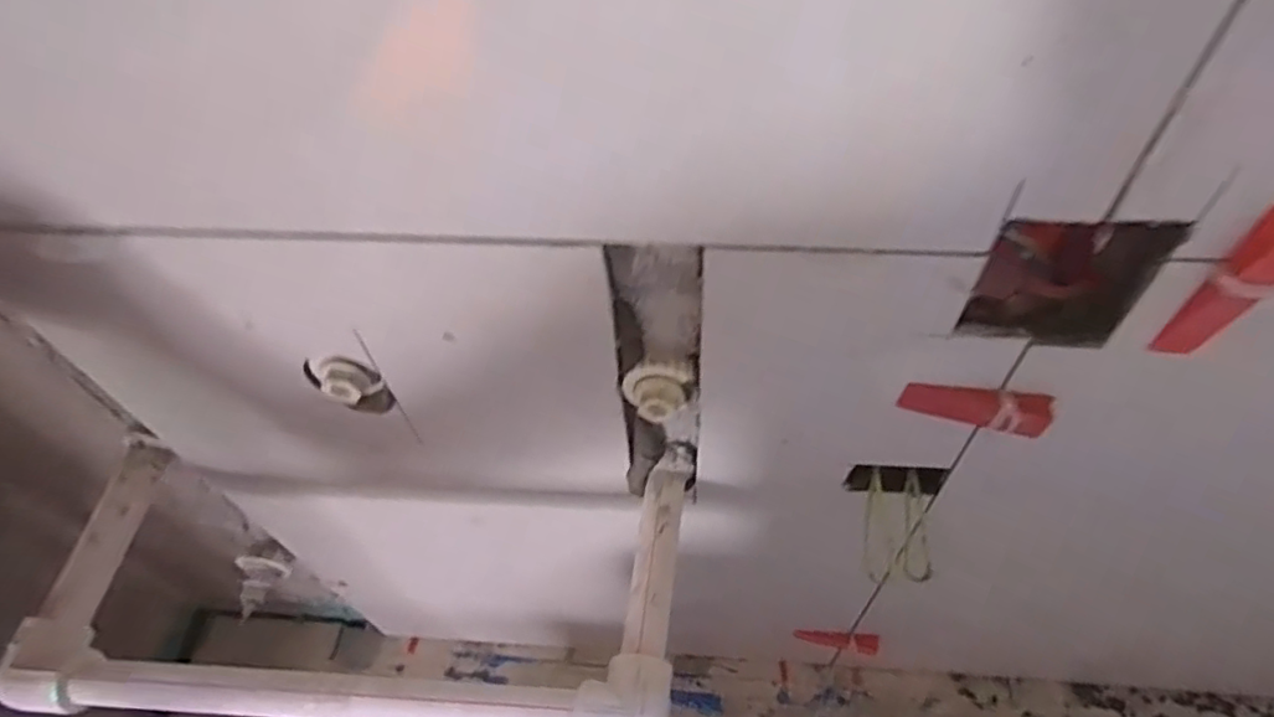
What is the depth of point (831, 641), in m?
0.694
